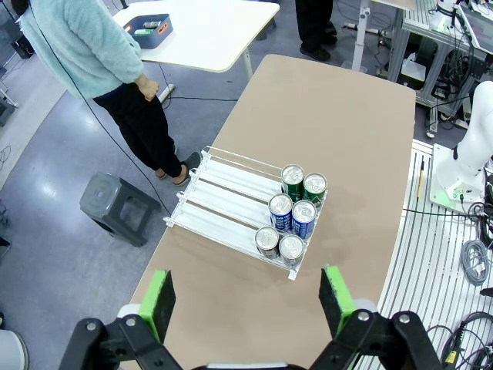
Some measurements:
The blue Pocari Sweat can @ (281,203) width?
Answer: 4.4 cm.
